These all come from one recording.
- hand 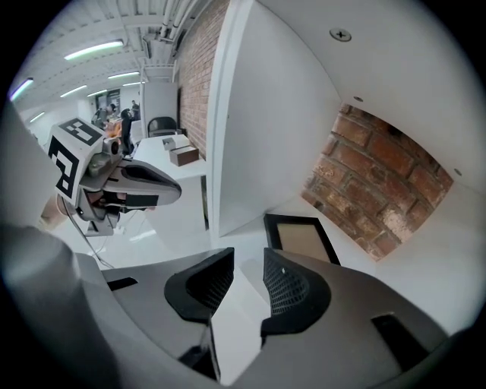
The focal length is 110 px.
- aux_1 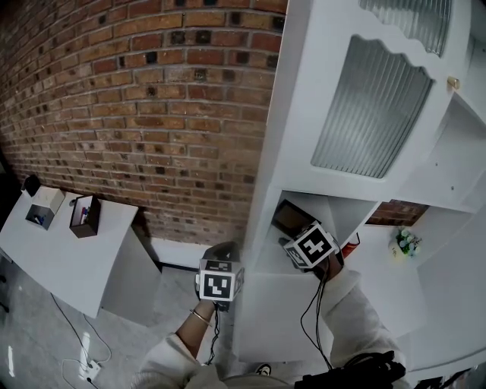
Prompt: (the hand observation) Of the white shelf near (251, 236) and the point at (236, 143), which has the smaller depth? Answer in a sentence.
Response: Between the point at (236, 143) and the white shelf near (251, 236), the nearer to the camera turns out to be the point at (236, 143).

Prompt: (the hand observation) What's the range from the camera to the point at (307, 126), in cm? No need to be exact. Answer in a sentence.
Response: The point at (307, 126) has a depth from the camera of 13 cm.

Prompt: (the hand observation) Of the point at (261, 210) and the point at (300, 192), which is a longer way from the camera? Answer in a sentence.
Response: Checking the point at (261, 210) against the point at (300, 192), the farther from the camera turns out to be the point at (300, 192).

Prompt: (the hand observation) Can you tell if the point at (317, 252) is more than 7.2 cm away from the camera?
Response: yes

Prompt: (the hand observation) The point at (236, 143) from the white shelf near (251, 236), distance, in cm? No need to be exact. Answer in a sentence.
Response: distance from the point at (236, 143) to the white shelf near (251, 236) is roughly 13 cm

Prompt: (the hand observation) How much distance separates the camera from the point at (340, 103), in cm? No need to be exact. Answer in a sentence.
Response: The camera is separated from the point at (340, 103) by 15 cm.

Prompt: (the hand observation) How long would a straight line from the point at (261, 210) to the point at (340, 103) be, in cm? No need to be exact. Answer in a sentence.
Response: The distance separating the point at (261, 210) and the point at (340, 103) is roughly 26 cm.

